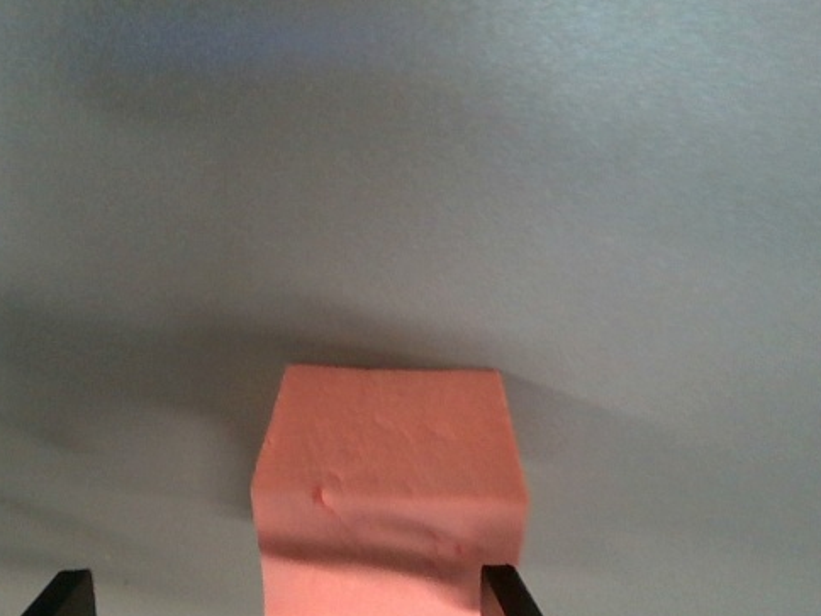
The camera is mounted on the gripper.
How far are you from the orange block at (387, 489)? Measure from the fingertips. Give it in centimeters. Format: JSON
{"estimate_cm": 3.8}
